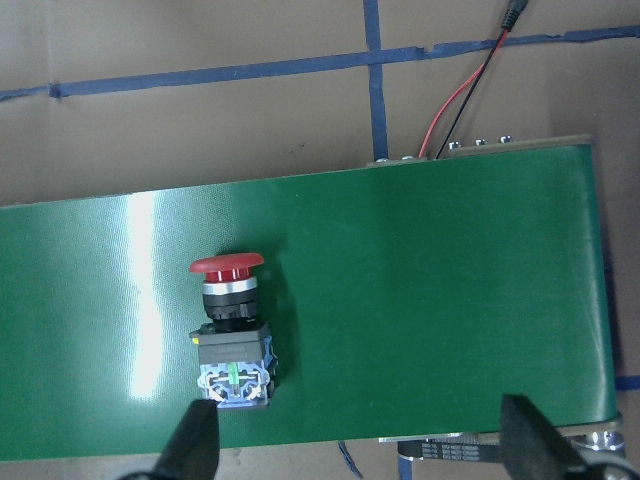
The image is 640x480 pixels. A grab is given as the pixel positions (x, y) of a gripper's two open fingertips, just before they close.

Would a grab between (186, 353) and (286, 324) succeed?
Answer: Yes

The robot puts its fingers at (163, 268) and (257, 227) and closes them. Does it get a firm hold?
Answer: No

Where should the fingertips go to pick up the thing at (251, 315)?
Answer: [[179, 335], [289, 321]]

